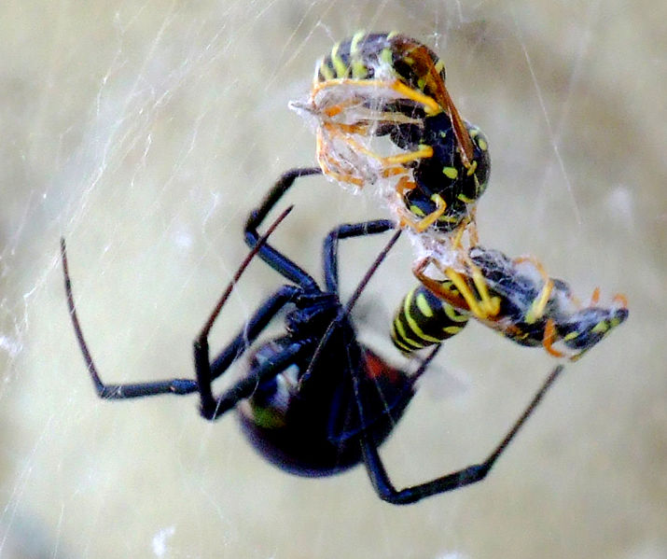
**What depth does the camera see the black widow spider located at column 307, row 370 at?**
5.8 centimetres from the camera.

